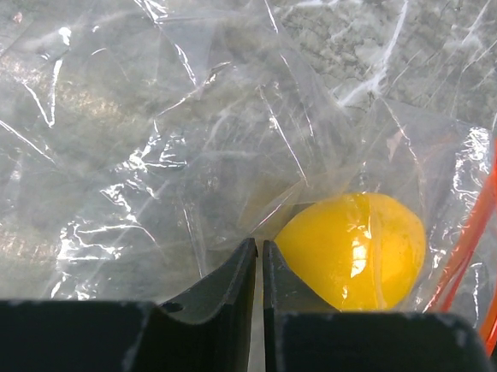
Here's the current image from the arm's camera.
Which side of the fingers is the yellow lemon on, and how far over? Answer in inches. right: 1.6
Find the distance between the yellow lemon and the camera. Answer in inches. 5.7
